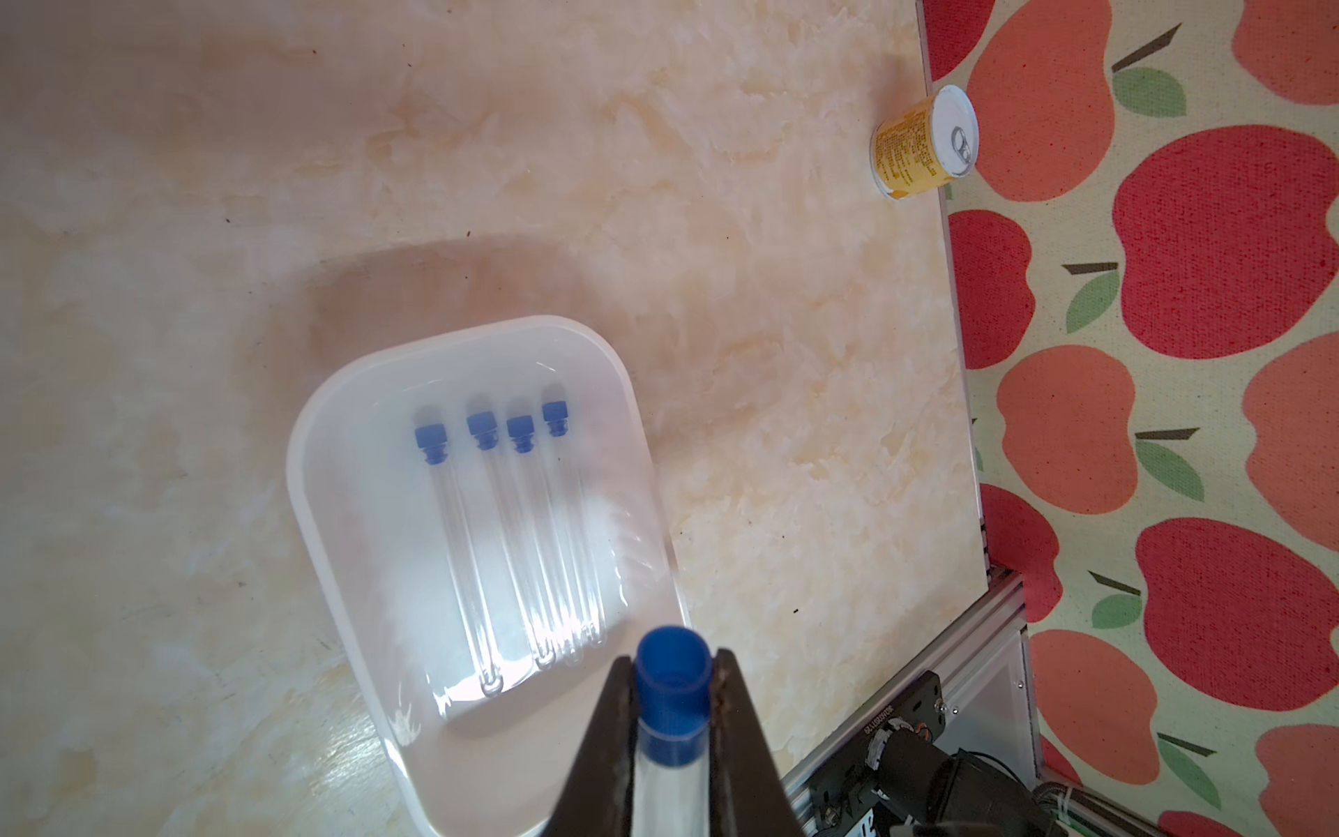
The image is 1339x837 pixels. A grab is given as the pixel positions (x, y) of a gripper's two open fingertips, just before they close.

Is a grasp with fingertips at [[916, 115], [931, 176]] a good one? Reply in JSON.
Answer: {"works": false, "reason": "too_narrow"}

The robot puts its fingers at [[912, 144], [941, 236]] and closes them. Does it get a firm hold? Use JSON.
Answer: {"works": false, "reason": "finger_hits_object"}

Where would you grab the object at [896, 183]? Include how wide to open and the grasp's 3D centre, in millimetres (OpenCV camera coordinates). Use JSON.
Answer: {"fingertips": [[911, 95], [935, 195]], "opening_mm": 90, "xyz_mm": [256, -240, 455]}

